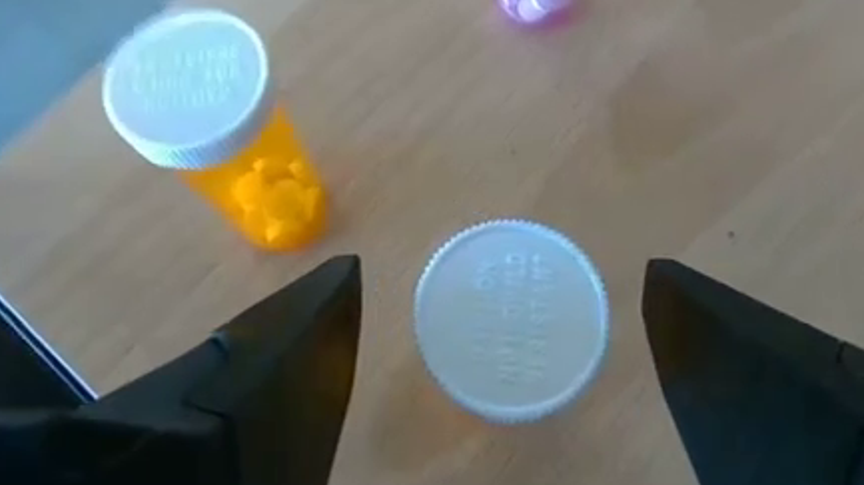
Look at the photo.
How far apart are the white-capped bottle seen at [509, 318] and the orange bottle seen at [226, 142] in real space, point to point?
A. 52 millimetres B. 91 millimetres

A.

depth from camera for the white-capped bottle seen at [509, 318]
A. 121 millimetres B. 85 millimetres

B.

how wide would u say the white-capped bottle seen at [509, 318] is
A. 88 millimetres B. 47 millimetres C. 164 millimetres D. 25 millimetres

D.

